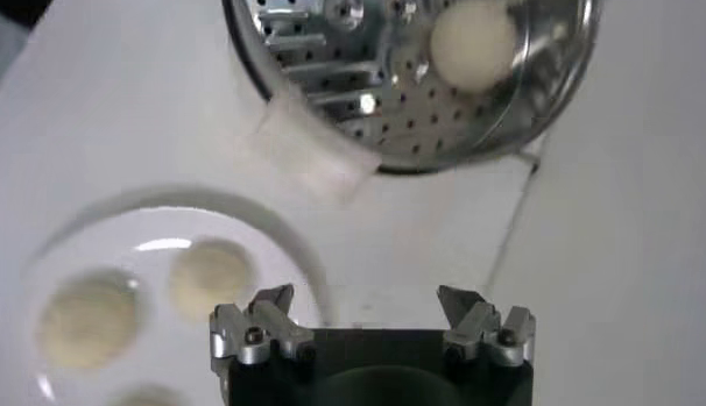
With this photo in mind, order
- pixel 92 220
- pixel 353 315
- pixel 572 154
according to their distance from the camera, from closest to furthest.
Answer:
pixel 92 220 → pixel 353 315 → pixel 572 154

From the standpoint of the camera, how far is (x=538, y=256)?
489 millimetres

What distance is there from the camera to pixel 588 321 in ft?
1.40

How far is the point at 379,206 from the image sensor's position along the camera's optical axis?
46.1 cm

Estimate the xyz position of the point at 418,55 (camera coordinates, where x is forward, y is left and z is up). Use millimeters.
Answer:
(336, -58, 130)

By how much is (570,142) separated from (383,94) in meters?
0.32

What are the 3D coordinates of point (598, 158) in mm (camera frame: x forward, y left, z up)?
(467, -300, 54)

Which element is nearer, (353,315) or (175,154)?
(175,154)

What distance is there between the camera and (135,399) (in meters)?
0.38

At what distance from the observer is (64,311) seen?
0.35 metres

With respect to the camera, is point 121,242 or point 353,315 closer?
point 121,242

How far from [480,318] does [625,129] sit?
418 millimetres

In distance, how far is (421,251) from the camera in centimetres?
47.3

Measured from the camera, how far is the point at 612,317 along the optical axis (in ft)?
1.39

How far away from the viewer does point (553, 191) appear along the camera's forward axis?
1.650ft

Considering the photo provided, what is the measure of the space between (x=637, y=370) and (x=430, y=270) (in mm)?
244

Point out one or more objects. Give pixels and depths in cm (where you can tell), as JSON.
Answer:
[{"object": "plate", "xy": [268, 264], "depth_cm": 40.9}, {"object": "steamer", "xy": [345, 93]}]

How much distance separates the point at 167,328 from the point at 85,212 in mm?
143
